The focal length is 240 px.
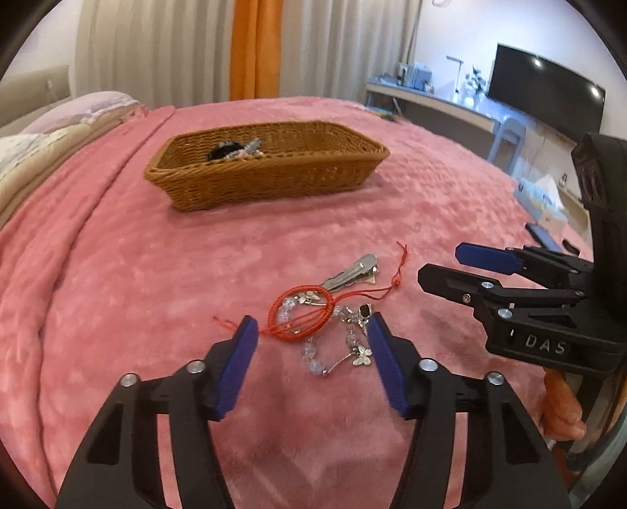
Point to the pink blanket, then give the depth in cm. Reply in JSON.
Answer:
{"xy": [118, 275], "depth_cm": 16.4}

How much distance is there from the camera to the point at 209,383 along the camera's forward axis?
2.64 inches

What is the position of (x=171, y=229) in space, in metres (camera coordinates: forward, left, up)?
(0.216, 0.145, 0.031)

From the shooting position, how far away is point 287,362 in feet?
0.435

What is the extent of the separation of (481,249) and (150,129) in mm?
911

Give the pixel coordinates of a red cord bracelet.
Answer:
(301, 309)

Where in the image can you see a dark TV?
(548, 94)

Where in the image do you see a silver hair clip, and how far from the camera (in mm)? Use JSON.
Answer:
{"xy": [353, 269], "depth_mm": 185}

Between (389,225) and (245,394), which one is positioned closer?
(245,394)

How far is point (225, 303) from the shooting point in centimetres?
16.0

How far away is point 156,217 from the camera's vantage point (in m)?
0.230

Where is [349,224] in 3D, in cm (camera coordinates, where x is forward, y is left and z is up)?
(24.3, -3.7, 3.6)

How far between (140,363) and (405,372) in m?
0.150

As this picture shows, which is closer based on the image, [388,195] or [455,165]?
[388,195]

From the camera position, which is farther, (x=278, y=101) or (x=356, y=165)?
(x=278, y=101)

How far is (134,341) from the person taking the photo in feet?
0.408

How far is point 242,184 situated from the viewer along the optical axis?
24.2 cm

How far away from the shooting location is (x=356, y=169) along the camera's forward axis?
0.883 feet

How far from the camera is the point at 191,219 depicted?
231 millimetres

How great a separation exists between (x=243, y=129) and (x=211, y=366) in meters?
0.366

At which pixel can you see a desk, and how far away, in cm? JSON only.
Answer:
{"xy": [430, 101], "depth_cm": 128.2}

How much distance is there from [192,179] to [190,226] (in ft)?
0.161
